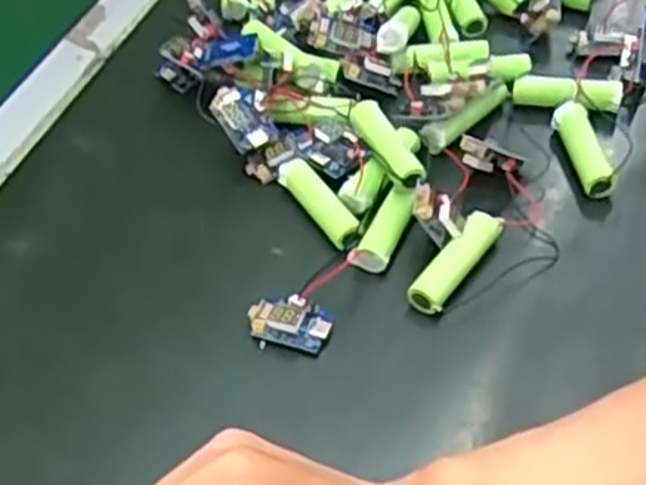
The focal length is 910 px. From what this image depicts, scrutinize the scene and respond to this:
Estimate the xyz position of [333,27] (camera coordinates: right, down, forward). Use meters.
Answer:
(0.005, -0.108, 0.453)

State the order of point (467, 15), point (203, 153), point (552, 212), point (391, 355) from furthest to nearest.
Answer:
point (467, 15) > point (203, 153) > point (552, 212) > point (391, 355)

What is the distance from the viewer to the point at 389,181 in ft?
1.293

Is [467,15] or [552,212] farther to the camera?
[467,15]

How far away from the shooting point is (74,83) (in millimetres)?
485

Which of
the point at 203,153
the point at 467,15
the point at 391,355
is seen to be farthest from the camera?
the point at 467,15

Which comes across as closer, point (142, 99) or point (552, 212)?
point (552, 212)

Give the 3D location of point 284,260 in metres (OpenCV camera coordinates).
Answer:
(-0.016, 0.008, 0.386)

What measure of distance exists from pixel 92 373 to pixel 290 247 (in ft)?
0.322

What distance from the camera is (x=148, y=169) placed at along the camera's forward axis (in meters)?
0.432

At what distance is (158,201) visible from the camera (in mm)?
417

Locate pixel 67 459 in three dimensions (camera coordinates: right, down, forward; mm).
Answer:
(-95, 81, 334)

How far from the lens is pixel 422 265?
1.250ft

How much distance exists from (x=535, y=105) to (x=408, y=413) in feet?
0.592

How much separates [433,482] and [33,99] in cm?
31.6

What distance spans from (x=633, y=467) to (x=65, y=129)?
0.317 metres

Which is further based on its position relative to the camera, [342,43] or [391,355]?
[342,43]

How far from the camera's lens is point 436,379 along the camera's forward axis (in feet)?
1.149

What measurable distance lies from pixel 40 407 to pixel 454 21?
0.286m

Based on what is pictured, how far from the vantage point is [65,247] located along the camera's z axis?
405mm

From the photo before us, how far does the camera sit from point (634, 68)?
1.446 ft

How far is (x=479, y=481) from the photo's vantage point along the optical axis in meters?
0.268

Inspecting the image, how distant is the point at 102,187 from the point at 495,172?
0.183 metres
